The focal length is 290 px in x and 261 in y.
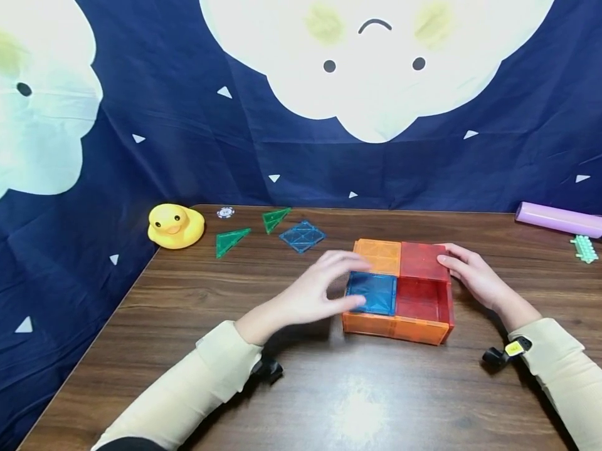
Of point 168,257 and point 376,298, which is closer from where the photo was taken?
point 376,298

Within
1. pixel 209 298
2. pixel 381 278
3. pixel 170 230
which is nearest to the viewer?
pixel 381 278

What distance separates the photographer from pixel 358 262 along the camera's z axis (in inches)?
16.84

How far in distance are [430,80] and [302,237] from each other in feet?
1.319

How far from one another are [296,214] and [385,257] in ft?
0.940

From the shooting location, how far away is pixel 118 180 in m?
0.619

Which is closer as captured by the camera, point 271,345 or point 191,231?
point 271,345

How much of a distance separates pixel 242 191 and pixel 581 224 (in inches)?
29.17

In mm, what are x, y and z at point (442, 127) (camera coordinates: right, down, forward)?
(253, -196, 496)

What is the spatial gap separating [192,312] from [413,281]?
0.409 metres

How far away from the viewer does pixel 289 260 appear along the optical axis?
0.613 meters

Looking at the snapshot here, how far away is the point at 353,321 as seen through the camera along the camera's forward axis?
443 mm

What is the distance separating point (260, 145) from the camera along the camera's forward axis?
1.941 feet

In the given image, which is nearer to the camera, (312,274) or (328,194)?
(312,274)

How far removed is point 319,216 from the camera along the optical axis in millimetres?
702

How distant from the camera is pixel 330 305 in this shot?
39.5 centimetres

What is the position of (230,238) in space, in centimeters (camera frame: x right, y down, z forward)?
(-15.0, 3.3, 67.8)

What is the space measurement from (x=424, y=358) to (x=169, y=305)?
0.451m

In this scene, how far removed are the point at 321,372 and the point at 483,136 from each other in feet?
1.745

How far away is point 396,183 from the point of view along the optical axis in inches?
24.66

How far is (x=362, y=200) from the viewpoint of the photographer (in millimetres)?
688

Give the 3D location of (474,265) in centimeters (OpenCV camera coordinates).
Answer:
(28.1, 7.2, 44.2)

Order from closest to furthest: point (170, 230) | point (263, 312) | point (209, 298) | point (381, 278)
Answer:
point (263, 312) → point (381, 278) → point (209, 298) → point (170, 230)
